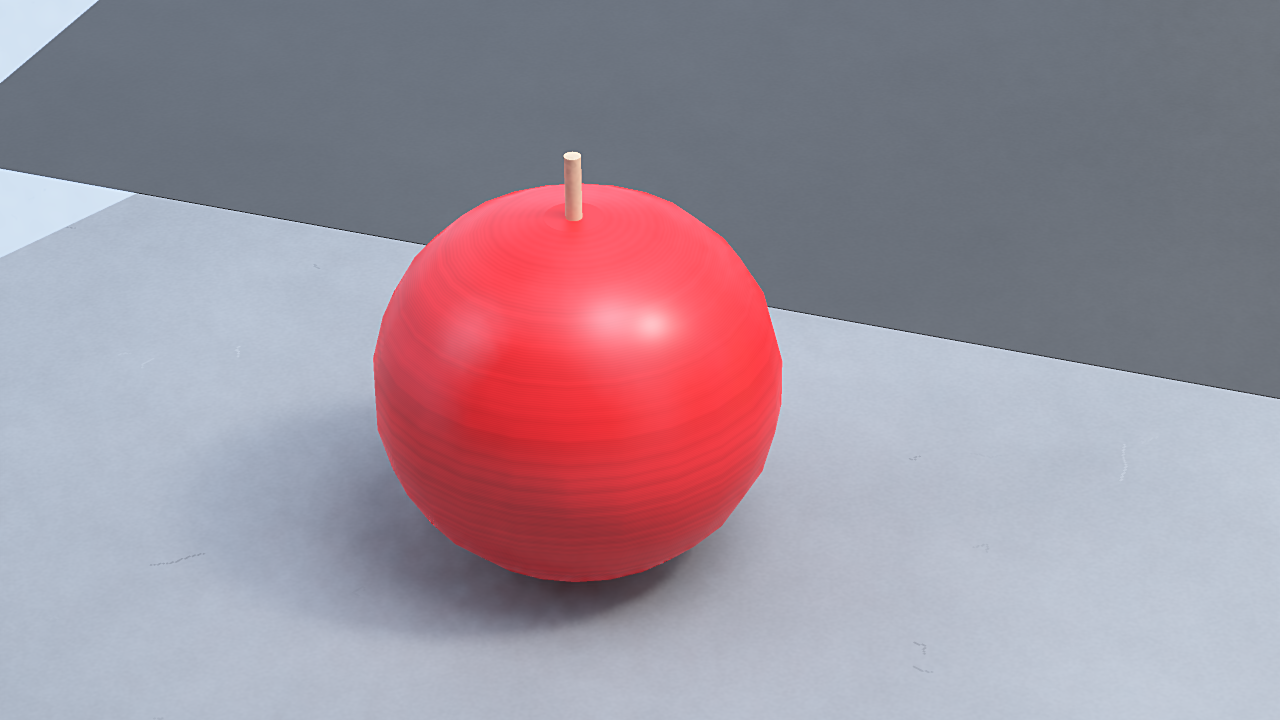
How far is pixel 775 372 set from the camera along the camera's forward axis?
45.3 cm

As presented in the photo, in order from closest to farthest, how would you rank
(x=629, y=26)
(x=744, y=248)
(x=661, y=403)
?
(x=661, y=403) → (x=744, y=248) → (x=629, y=26)

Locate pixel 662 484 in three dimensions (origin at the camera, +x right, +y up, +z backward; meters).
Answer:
(0.003, -0.018, -0.438)

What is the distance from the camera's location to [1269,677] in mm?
445

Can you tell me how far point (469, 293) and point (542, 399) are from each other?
0.02 meters

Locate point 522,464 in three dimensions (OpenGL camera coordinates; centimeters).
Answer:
(-1.7, -1.5, -43.4)

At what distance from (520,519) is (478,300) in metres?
0.03

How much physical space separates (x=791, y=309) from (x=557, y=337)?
10.8 centimetres

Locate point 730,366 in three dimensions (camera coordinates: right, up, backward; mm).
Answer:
(13, -1, -441)

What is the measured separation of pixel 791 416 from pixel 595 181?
87 mm

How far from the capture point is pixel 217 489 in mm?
488

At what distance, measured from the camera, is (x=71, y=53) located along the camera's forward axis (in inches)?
24.42

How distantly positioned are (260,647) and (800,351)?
0.383 ft

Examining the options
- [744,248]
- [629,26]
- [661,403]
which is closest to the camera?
[661,403]

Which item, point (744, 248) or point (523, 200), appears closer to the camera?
point (523, 200)

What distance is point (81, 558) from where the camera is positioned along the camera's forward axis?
473mm

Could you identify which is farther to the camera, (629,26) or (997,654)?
(629,26)

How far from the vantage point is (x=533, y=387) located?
1.416 feet

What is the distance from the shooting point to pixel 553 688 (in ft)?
1.46

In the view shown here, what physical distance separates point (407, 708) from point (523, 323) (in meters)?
0.06

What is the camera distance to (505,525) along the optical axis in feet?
1.45

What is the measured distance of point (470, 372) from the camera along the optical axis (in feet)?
1.43
